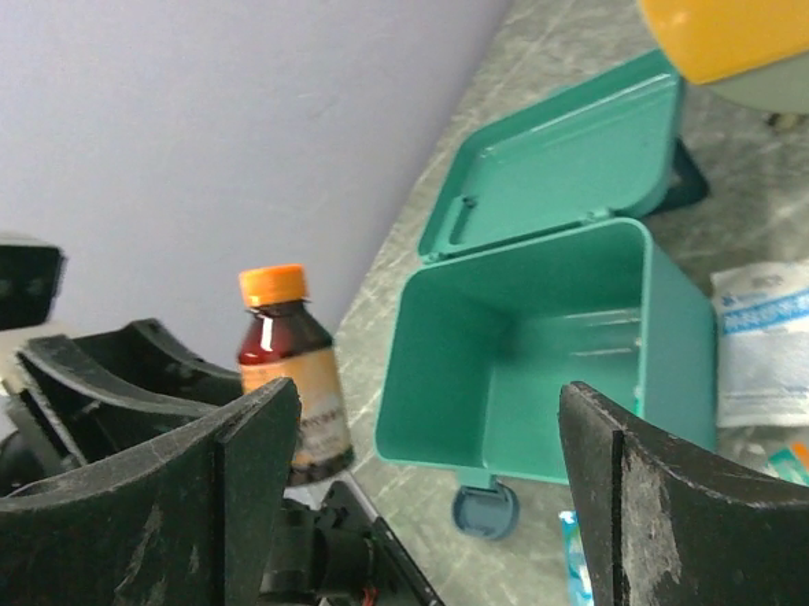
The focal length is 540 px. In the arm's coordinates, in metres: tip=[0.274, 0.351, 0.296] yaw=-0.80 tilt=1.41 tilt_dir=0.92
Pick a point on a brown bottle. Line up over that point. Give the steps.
Brown bottle: at (284, 343)
Where the gripper would land: (759, 503)
Offset right in the picture ≈ -0.103 m
Offset up in the picture ≈ 0.048 m
Picture right, in the arm's axes = (cos(yaw), sin(yaw)) = (cos(-0.80), sin(-0.80)) = (0.697, -0.717)
Picture up, in the arm's axes = (-sin(yaw), cos(yaw)) = (0.717, 0.697)
Move = offset right × picture right + offset up × picture up = -0.103 × (0.697, -0.717) + 0.048 × (0.717, 0.697) = (-0.037, 0.107) m
New position = tip + move = (0.274, 0.351) + (-0.037, 0.107) = (0.237, 0.458) m
Length of the move = √((-0.037)² + 0.107²) = 0.113 m
Already lined up (within 0.02 m)? 0.113 ≥ 0.02, so no
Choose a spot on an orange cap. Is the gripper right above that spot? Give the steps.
Orange cap: at (279, 284)
Where the gripper would land: (759, 503)
Offset right in the picture ≈ -0.099 m
Offset up in the picture ≈ 0.074 m
Picture right, in the arm's axes = (cos(yaw), sin(yaw)) = (cos(-0.80), sin(-0.80)) = (0.697, -0.717)
Picture up, in the arm's axes = (-sin(yaw), cos(yaw)) = (0.717, 0.697)
Move = offset right × picture right + offset up × picture up = -0.099 × (0.697, -0.717) + 0.074 × (0.717, 0.697) = (-0.016, 0.123) m
New position = tip + move = (0.274, 0.351) + (-0.016, 0.123) = (0.258, 0.474) m
Length of the move = √((-0.016)² + 0.123²) = 0.124 m
Lined up (within 0.02 m)? 0.124 ≥ 0.02, so no
